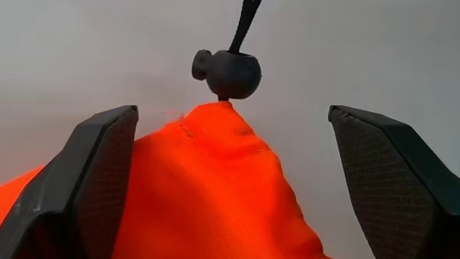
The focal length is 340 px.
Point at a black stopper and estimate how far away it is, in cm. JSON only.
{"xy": [232, 74], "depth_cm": 9.7}
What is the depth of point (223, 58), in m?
0.100
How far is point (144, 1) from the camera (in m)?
0.173
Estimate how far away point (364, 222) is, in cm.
8.3
